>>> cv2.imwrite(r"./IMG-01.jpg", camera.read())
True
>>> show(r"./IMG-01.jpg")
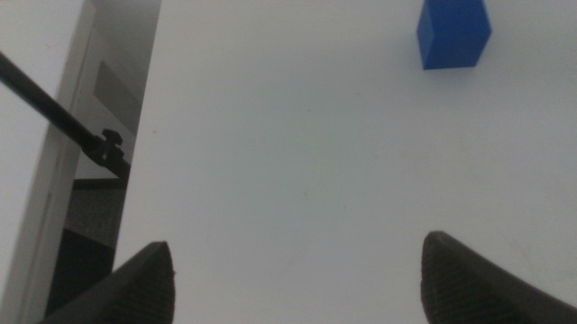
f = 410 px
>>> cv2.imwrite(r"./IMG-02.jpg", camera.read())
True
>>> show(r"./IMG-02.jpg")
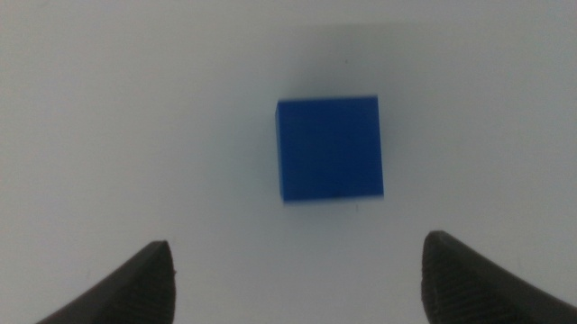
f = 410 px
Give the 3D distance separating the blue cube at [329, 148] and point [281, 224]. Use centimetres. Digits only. 7.1
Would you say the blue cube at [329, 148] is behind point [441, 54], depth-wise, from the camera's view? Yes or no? No
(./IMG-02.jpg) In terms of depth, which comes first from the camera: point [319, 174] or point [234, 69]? point [319, 174]
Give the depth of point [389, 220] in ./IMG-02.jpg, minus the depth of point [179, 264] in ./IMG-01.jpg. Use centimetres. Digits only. -10.6
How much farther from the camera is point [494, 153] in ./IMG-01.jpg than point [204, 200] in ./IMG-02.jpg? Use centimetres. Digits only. 11.6
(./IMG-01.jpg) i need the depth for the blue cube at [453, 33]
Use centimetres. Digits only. 36.0
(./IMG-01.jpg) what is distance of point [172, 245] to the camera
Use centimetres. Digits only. 36.8
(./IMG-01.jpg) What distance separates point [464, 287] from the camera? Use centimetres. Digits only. 9.3
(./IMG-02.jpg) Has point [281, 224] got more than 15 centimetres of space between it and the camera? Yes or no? Yes
